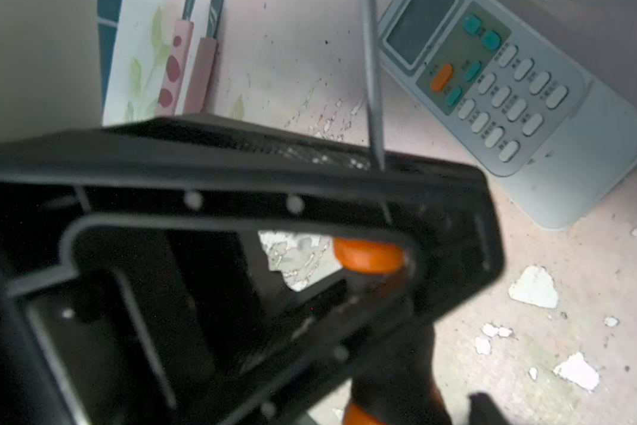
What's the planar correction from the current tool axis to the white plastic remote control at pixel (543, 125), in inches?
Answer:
It's 2.8 inches to the right and 1.3 inches up in the gripper's frame.
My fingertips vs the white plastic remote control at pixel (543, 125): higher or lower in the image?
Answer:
The fingertips are lower in the image.
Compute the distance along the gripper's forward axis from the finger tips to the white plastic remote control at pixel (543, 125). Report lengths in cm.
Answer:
9.6 centimeters from the fingertips.
